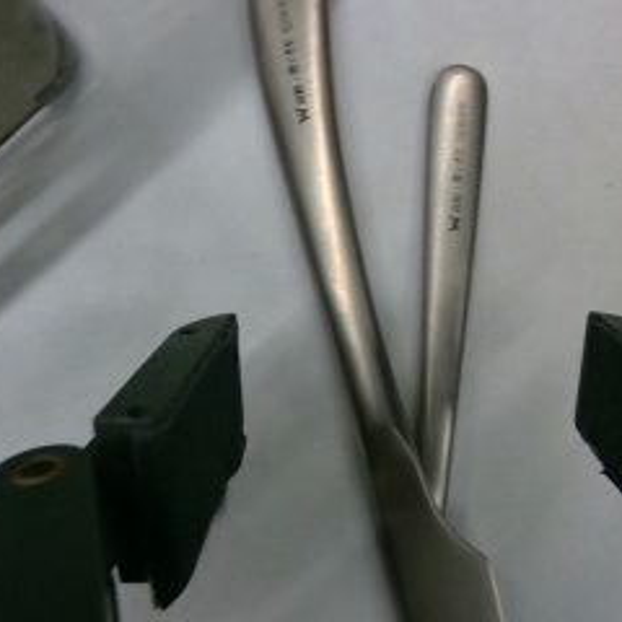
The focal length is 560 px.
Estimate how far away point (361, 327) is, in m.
0.12
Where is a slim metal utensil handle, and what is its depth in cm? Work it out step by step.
Position in the image: (460, 94)
Opposite edges: (435, 498), (460, 69)
Size in the image = √((460 - 435)² + (498 - 69)²) = 430 px
True size ≈ 9.7 cm
Distance = focal length × true size / size in the image = 560 × 9.7 / 430 = 12.6 cm
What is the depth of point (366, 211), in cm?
12.6
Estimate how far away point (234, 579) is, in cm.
12.2
